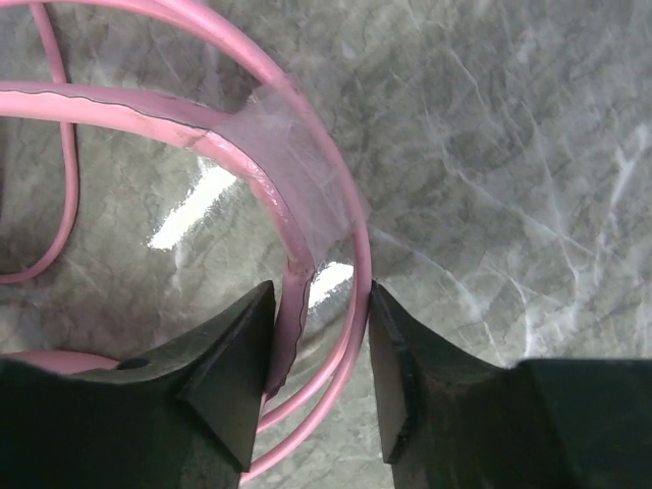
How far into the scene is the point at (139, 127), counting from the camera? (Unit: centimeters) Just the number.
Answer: 10.3
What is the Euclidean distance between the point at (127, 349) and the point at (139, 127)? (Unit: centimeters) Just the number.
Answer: 13.0
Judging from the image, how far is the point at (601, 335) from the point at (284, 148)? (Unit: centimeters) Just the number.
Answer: 14.4
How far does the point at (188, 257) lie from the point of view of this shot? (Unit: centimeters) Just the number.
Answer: 16.5
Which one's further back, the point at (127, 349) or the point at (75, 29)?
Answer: point at (127, 349)
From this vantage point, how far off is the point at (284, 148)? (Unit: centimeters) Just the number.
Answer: 11.0
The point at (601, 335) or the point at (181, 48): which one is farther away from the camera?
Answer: point at (601, 335)
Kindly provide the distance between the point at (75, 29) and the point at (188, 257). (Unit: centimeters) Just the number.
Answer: 8.8
